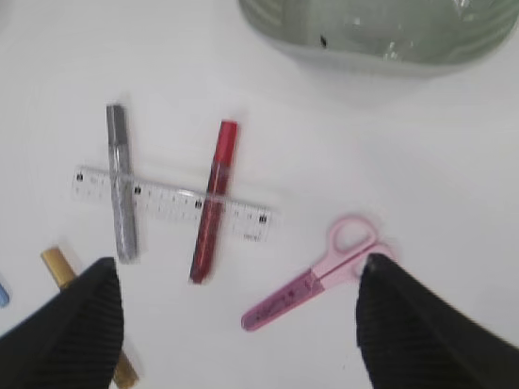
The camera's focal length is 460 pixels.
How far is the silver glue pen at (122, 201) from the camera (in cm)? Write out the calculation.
Actual size ≈ 12.4 cm
Endpoints: (114, 104), (128, 262)
Apparent size = √((128 − 114)² + (262 − 104)²) = 159 px
Distance from the camera = focal length × actual size ÷ apparent size = 460 × 12.4 ÷ 159 = 35.9 cm
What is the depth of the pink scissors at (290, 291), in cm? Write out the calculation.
Actual size ≈ 12.1 cm
Endpoints: (243, 326), (375, 231)
Apparent size = √((375 − 243)² + (326 − 231)²) = 163 px
Distance from the camera = focal length × actual size ÷ apparent size = 460 × 12.1 ÷ 163 = 34.1 cm
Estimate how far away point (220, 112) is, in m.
0.357
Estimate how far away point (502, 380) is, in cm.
6.6
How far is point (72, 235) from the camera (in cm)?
38.5
